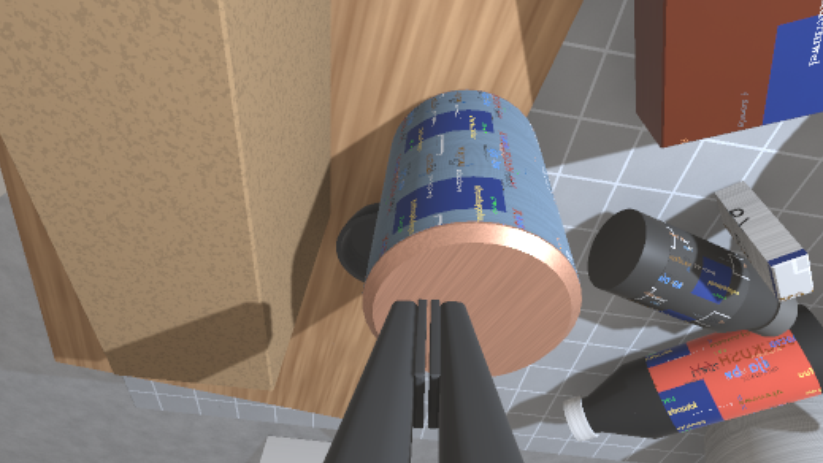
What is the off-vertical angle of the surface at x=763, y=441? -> 12°
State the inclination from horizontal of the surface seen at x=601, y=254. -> 90°
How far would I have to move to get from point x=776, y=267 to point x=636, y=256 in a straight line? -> 5.6 centimeters
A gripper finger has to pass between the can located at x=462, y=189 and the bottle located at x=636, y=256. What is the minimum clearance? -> 5.4 centimeters
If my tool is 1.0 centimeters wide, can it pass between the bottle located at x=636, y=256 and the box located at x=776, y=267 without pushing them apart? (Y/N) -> N
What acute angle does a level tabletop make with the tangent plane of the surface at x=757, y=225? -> 90°
